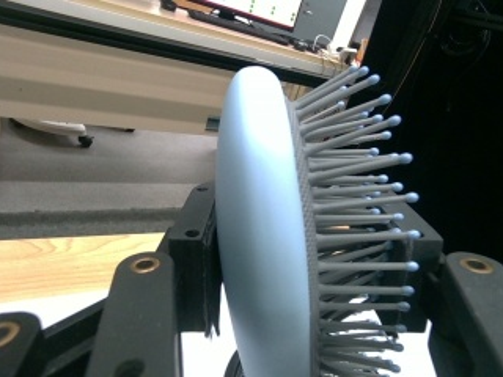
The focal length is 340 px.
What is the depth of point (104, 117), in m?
1.249
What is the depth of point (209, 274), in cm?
7.9
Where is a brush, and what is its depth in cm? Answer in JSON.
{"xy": [308, 231], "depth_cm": 7.1}
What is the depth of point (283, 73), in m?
1.089
